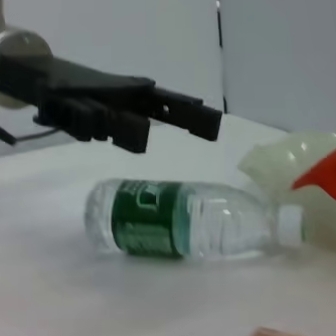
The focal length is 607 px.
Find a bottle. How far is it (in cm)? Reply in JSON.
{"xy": [190, 221], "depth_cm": 47.1}
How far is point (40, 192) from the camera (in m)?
0.69
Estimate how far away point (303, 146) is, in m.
0.62
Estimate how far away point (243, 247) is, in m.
0.47
